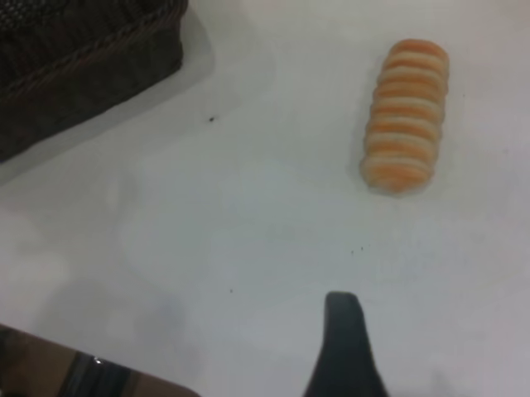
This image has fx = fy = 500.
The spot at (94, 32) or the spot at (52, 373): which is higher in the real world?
spot at (94, 32)
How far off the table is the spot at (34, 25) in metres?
0.049
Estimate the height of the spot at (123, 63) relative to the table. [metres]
0.064
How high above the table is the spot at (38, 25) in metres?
0.048
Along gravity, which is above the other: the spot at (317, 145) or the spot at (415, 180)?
spot at (415, 180)
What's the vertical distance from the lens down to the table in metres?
0.436
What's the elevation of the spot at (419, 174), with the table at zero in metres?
0.037
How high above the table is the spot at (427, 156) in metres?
0.039
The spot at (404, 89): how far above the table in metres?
0.044
